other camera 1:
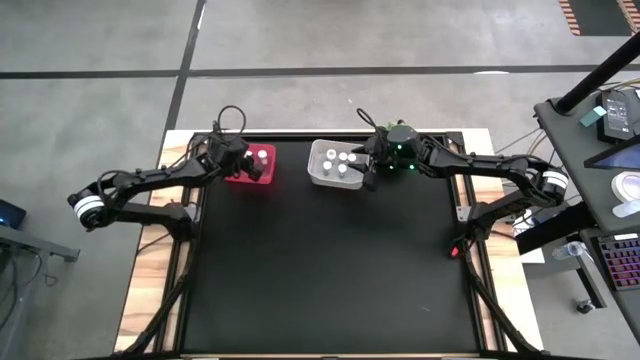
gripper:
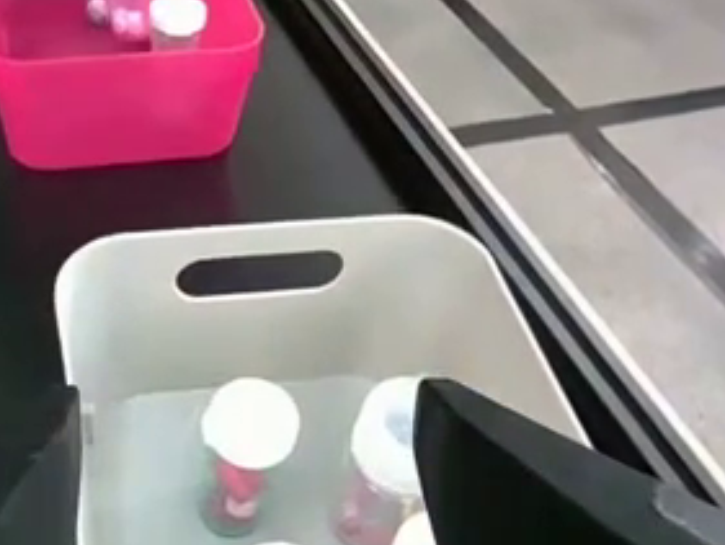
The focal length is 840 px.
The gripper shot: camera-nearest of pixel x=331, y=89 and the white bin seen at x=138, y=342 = white bin seen at x=138, y=342
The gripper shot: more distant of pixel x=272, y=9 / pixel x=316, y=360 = pixel x=272, y=9
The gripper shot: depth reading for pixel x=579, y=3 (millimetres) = 2380
